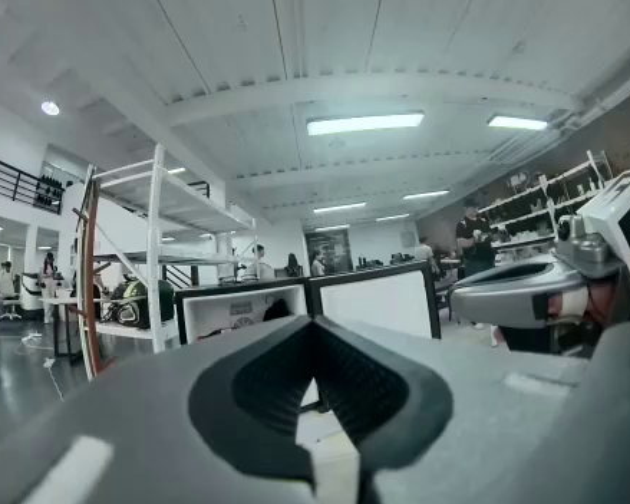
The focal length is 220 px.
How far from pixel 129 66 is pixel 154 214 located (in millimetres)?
1372

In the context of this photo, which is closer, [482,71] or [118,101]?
[118,101]

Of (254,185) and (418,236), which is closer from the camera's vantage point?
(254,185)

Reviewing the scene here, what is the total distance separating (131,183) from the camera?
1.00m

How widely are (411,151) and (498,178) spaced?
231.1 centimetres

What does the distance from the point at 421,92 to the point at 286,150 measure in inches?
73.60

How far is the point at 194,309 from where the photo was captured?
0.74 meters

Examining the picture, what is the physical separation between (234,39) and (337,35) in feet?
2.55

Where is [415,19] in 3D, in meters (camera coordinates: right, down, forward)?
(0.780, -1.656, 0.941)

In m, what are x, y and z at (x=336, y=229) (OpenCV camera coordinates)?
(0.458, -0.478, 4.550)

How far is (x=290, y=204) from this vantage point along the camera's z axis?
14.856 feet

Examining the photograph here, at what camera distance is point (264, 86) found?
1522 millimetres

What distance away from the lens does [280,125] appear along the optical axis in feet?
7.19

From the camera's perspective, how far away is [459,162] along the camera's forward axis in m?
3.50

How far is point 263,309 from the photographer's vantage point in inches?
34.23

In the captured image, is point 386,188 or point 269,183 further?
point 386,188

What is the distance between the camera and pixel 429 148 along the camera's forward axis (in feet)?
10.34

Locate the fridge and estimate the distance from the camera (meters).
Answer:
(237, 306), 0.828 meters
